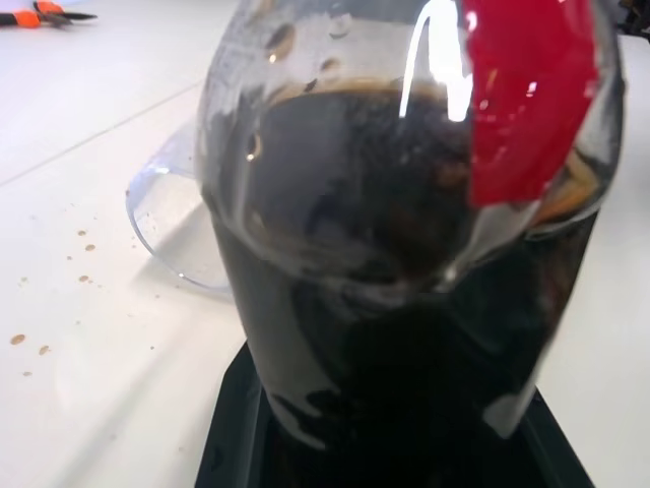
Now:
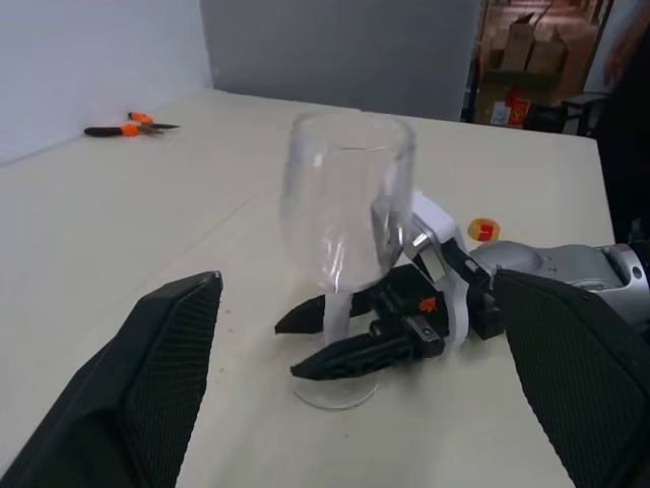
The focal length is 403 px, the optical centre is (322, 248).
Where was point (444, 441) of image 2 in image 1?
out of view
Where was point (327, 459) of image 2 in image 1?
out of view
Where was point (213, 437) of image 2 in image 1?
out of view
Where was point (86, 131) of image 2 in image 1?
out of view
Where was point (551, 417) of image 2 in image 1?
on the gripper
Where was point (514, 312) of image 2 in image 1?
on the gripper
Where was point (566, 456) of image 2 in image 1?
on the gripper
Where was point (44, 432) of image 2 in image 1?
on the gripper
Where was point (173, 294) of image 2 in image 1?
on the gripper
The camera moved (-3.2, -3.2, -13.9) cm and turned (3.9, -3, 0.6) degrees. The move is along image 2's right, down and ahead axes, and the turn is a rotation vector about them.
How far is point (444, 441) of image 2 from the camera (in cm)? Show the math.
In image 1: out of view, so can't triangulate
Estimated depth ~ 23.9 cm
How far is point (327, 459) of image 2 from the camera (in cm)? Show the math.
In image 1: out of view, so can't triangulate
Estimated depth ~ 23.3 cm
